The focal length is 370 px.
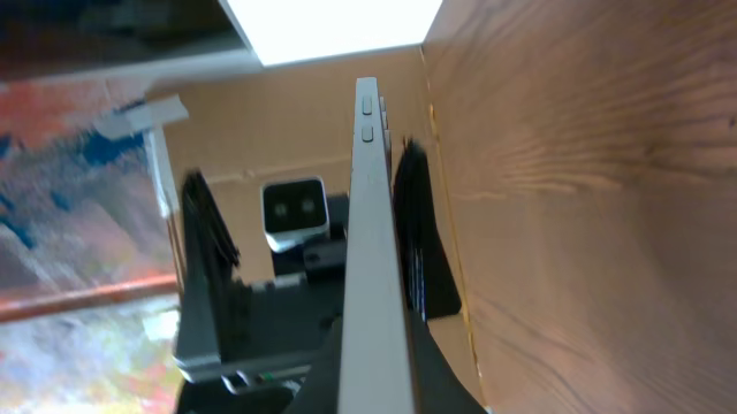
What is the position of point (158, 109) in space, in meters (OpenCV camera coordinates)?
(-0.438, -0.202, 0.788)

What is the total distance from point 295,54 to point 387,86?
20.3cm

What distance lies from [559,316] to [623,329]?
4.28 inches

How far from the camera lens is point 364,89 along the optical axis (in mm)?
153

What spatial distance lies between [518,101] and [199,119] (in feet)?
2.095

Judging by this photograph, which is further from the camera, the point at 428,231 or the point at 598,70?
the point at 598,70

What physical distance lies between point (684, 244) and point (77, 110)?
39.68 inches

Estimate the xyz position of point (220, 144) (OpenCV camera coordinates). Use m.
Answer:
(-0.307, -0.129, 0.792)

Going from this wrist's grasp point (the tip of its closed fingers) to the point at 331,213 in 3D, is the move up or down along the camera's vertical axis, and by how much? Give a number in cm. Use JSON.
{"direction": "up", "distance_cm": 3.0}

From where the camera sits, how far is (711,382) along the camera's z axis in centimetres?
25.7

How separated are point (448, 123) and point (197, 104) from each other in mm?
524

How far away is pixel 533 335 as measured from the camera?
52.0cm

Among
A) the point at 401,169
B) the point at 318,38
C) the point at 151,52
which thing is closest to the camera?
the point at 401,169

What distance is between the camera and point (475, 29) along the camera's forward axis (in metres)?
0.530

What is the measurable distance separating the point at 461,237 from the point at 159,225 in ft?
2.094

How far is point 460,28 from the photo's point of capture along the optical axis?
1.905 ft

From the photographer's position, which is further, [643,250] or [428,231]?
[643,250]

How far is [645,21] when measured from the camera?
0.257 metres

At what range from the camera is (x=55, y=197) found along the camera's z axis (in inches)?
30.85

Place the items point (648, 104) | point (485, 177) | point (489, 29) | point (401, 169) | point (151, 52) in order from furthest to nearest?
point (151, 52) → point (485, 177) → point (489, 29) → point (648, 104) → point (401, 169)

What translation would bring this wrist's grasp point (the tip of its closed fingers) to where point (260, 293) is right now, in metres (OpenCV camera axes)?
(-0.055, 0.013, 0.105)

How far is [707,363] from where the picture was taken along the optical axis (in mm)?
257

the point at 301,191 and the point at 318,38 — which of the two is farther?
the point at 318,38

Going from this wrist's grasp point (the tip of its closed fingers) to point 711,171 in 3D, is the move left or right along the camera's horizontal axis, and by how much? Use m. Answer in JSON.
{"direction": "right", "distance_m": 0.216}

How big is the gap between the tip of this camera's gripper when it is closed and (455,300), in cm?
7.9

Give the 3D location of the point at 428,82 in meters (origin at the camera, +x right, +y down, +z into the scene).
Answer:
(0.138, -0.265, 0.805)

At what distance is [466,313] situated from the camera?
817 mm
